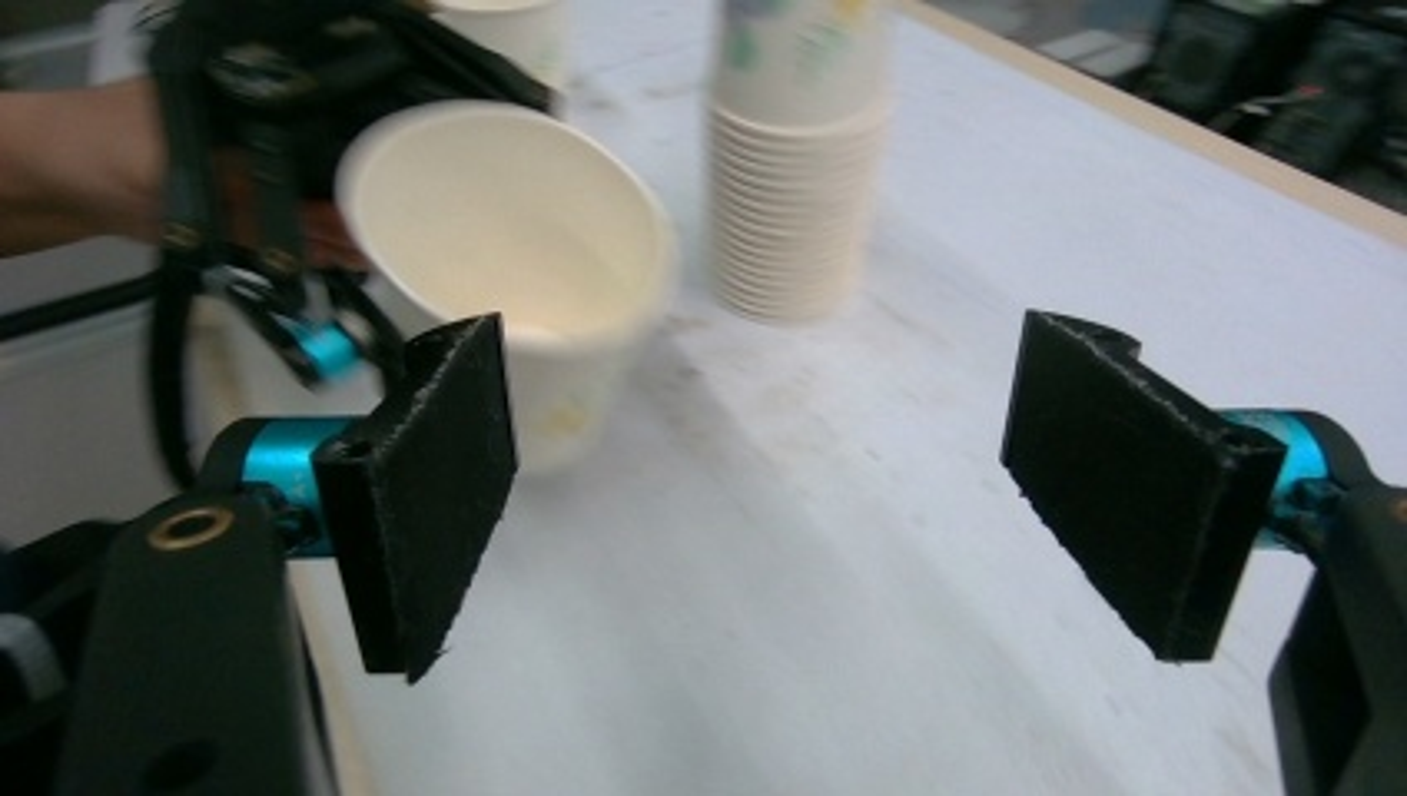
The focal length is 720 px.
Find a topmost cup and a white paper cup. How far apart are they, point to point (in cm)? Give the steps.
Topmost cup: pixel (804, 48), depth ≈ 24.1 cm
White paper cup: pixel (506, 223), depth ≈ 18.4 cm
Difference across the image ≈ 11.1 cm
Depth difference = 24.1 − 18.4 = 5.7 cm
Distance = √(difference across the image² + depth difference²) = √(11.1² + 5.7²) = 12.5 cm
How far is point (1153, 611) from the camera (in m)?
0.08
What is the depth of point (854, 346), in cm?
31.8
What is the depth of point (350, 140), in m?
0.21
